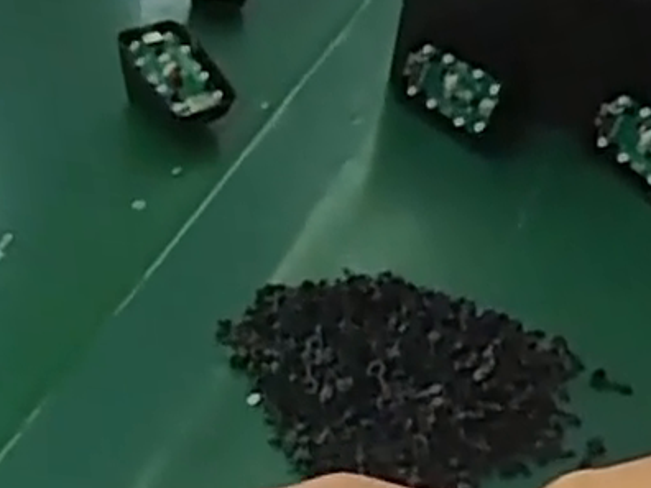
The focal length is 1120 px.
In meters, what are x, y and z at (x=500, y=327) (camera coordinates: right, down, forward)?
(0.072, 0.035, 0.474)

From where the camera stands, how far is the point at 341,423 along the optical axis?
420 millimetres

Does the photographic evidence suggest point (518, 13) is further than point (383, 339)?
Yes

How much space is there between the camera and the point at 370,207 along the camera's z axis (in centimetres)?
53.8

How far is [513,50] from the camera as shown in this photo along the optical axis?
0.734 metres

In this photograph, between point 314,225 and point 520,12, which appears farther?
point 520,12

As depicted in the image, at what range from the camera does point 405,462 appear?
0.412 m

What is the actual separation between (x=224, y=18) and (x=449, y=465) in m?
0.372

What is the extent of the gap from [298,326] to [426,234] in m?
0.122

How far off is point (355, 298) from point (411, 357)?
0.039 meters

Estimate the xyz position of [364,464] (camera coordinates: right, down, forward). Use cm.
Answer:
(1.4, 8.0, 41.2)

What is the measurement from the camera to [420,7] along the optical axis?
659 mm

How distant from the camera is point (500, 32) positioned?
706 millimetres

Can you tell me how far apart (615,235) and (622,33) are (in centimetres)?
21.5

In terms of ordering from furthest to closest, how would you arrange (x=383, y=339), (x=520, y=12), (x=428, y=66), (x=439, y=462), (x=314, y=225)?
(x=520, y=12)
(x=428, y=66)
(x=314, y=225)
(x=383, y=339)
(x=439, y=462)

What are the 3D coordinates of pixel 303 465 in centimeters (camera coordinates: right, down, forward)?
(-0.8, 8.2, 41.5)

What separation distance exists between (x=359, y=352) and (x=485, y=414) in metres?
0.054

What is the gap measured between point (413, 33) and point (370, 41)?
0.027m

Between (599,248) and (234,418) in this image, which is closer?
(234,418)

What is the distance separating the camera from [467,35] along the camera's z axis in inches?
27.68

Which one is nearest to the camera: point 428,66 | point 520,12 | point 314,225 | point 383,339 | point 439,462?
point 439,462

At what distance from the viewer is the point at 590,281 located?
0.589 metres

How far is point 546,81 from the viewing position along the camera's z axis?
2.550ft
